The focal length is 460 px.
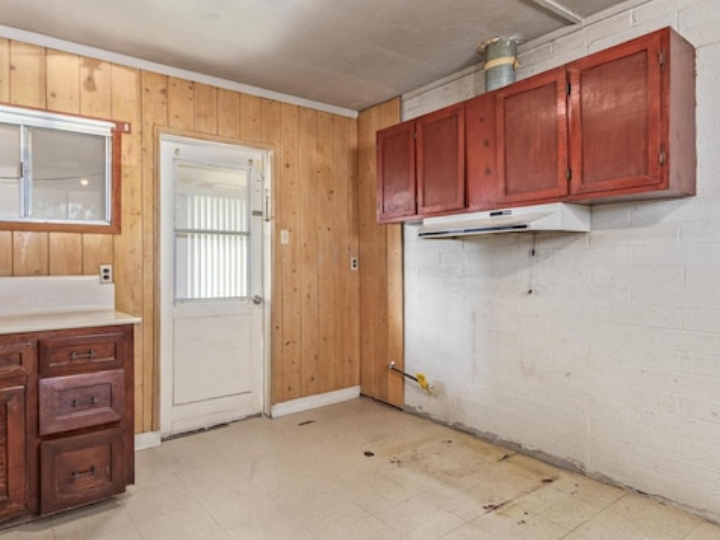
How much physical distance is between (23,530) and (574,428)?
2964mm

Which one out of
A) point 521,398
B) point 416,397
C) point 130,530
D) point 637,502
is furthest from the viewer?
point 416,397

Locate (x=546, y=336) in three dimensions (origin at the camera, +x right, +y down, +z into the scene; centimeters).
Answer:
(115, 41, 300)

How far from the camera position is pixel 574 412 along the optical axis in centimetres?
287

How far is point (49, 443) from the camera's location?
2.07 m

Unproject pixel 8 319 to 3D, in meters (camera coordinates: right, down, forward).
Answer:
(-1.83, 0.26, 2.22)

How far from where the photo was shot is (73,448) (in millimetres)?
2142

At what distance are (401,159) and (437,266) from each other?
2.92 ft

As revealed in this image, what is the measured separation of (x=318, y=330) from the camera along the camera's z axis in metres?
4.03

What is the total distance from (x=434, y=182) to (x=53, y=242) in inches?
96.8

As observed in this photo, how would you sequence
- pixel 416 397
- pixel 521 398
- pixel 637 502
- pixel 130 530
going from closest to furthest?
1. pixel 130 530
2. pixel 637 502
3. pixel 521 398
4. pixel 416 397

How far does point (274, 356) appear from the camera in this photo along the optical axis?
371cm

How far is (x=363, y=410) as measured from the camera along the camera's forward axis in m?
3.93

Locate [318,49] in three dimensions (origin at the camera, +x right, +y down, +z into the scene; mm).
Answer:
(-282, -1447, 2969)

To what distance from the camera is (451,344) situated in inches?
140

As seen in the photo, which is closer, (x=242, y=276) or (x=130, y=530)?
(x=130, y=530)

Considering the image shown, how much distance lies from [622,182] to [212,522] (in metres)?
2.55

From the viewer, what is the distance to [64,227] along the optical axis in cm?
267

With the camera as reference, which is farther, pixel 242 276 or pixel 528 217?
pixel 242 276

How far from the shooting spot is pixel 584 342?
9.26 feet

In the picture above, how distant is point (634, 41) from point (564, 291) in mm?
1357

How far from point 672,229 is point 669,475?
4.11 feet
